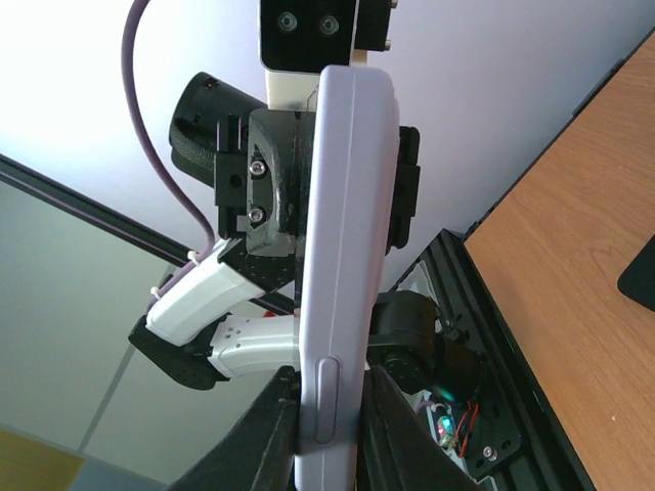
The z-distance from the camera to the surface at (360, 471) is 0.08 metres.
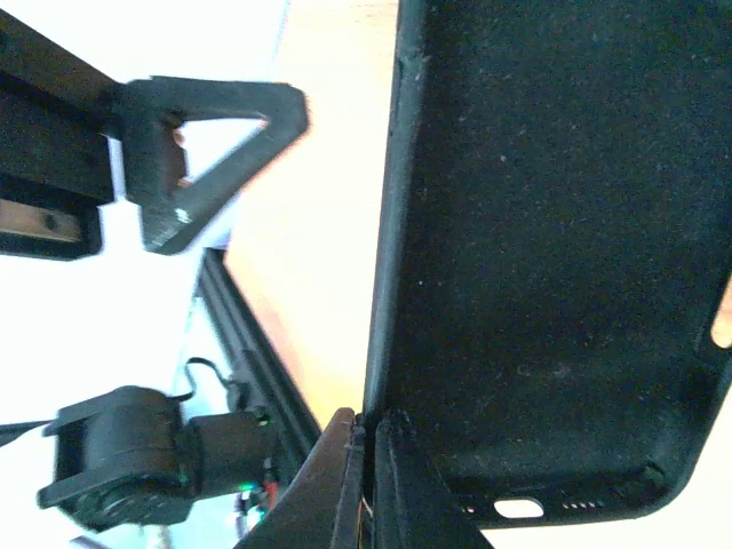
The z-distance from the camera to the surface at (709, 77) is 0.08 metres.
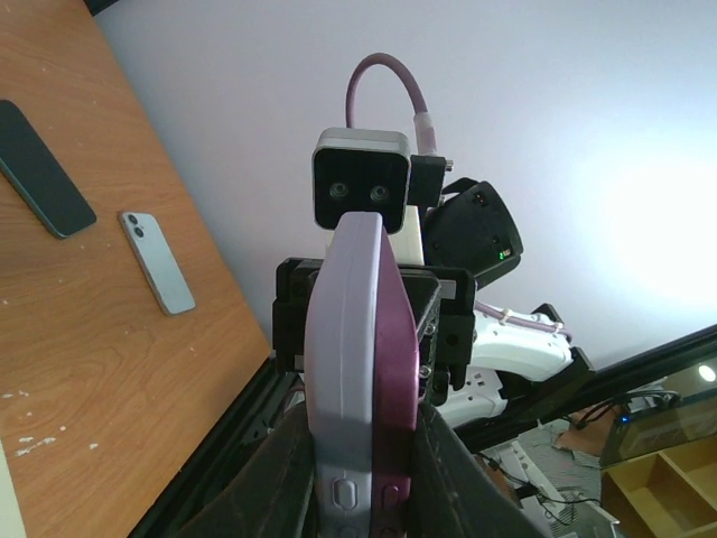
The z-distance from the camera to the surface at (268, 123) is 0.78 metres.
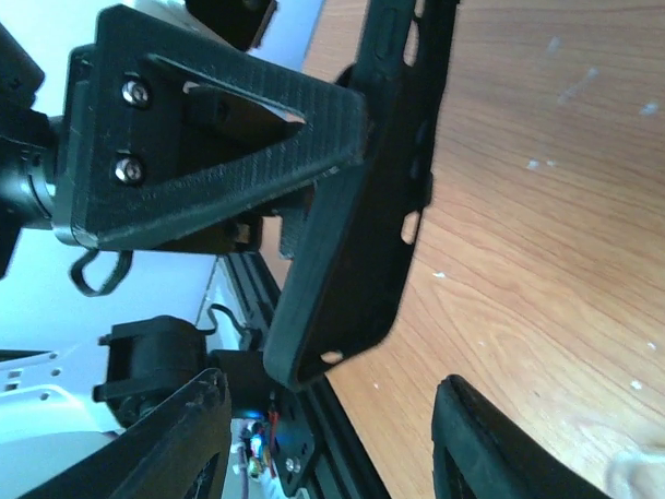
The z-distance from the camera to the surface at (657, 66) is 0.18 metres.
